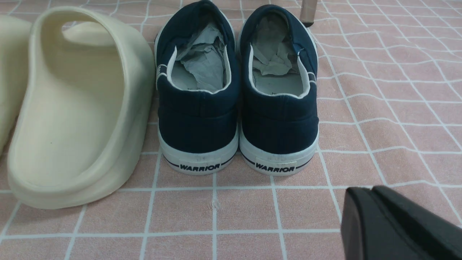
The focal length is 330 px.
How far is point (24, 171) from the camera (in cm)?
23.8
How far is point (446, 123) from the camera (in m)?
0.344
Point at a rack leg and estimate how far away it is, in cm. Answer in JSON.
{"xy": [308, 10], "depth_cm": 49.3}
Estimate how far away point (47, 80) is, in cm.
29.4
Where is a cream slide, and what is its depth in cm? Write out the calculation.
Location: (79, 108)
Endpoints: (65, 207), (101, 14)
Size in pixels = sqrt((101 - 65)^2 + (207 - 14)^2) = 196 px
True size ≈ 16.6 cm
Distance from the camera = focal length * true size / size in pixels = 330 * 16.6 / 196 = 27.9 cm
